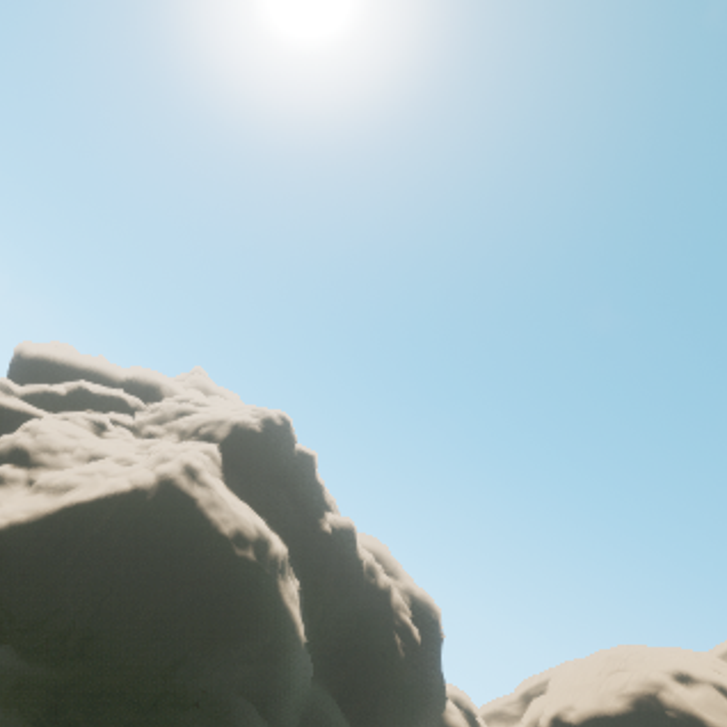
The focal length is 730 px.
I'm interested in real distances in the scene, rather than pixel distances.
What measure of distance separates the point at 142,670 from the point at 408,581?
37279 millimetres

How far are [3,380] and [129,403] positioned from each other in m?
11.5

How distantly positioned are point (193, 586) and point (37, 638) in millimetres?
8323

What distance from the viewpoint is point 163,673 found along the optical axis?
4017 centimetres

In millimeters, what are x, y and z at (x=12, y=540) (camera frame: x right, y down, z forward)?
(-18737, 9102, 38353)

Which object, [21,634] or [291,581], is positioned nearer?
[21,634]

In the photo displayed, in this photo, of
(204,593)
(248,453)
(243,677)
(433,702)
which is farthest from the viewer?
(433,702)

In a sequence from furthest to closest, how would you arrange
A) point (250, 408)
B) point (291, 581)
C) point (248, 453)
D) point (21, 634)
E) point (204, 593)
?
point (250, 408) > point (248, 453) > point (291, 581) > point (204, 593) > point (21, 634)

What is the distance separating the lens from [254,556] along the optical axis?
149 feet

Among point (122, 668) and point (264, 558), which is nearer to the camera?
point (122, 668)

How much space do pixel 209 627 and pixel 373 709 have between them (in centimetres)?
2342

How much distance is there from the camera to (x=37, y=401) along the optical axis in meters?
55.0

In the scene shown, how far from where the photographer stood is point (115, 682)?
127 feet

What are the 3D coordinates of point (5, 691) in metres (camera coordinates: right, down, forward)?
(-16.26, 14.36, 33.59)

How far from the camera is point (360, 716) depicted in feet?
192

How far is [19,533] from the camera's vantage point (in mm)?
38529

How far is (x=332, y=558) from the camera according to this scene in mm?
63570

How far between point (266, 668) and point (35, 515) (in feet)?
54.6

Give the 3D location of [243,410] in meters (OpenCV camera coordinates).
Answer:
(-10.27, 3.40, 60.39)

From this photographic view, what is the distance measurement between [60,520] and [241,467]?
1771 cm

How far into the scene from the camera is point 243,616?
43190mm

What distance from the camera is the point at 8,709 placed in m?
33.0

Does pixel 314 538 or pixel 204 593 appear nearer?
pixel 204 593
